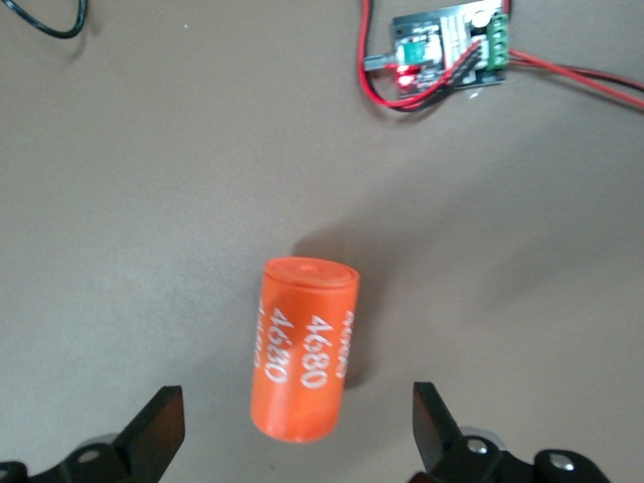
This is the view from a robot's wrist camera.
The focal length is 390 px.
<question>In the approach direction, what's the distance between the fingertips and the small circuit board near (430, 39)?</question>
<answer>That'd be 2.8 cm.</answer>
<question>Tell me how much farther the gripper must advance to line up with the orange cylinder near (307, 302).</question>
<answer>1.2 cm ahead.</answer>
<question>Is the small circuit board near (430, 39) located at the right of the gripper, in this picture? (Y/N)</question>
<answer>Y</answer>
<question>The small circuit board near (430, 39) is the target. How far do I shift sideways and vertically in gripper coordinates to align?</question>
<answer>You'd move 5.9 cm right and 15.5 cm up.</answer>
